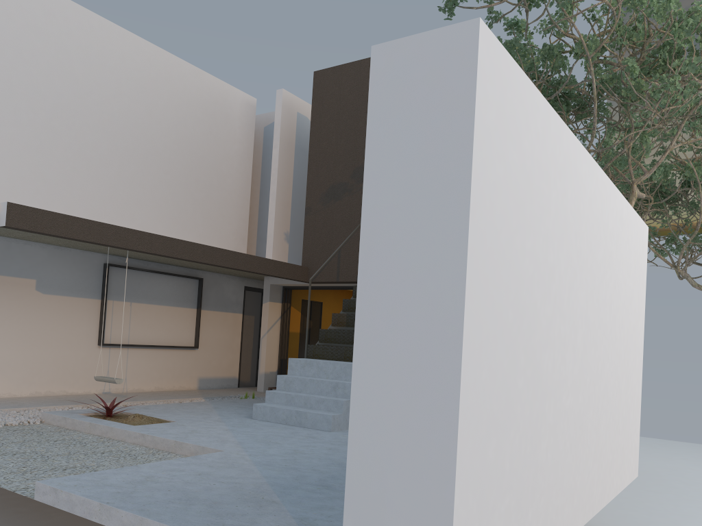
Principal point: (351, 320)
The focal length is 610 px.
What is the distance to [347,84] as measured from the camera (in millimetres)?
10315

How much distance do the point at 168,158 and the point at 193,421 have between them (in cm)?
556

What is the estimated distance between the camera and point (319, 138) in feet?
34.7

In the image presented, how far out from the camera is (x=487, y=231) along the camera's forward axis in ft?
7.90

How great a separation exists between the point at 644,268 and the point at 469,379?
4.11 meters

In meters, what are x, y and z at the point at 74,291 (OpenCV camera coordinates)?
(-4.14, -0.43, 9.06)

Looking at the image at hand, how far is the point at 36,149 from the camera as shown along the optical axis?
8.52m

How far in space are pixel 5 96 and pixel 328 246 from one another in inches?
201

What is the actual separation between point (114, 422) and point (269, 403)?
179cm

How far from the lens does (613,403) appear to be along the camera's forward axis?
15.2 feet

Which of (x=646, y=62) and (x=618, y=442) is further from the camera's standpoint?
(x=646, y=62)

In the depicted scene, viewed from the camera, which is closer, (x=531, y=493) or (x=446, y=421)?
(x=446, y=421)

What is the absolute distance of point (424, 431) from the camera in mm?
2309

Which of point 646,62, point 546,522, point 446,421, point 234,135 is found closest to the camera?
point 446,421

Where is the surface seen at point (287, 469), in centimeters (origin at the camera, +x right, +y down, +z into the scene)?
(-48, 112, 455)

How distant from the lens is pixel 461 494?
2277 mm

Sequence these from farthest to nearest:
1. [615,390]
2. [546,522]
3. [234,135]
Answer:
[234,135]
[615,390]
[546,522]

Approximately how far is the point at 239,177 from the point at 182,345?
3.50 m

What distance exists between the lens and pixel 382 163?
8.18 ft

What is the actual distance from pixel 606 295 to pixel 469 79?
2525 mm

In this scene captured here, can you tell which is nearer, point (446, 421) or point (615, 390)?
point (446, 421)

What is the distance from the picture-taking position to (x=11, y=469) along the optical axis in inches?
178

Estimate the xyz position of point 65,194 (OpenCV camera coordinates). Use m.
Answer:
(-4.20, -1.85, 8.89)
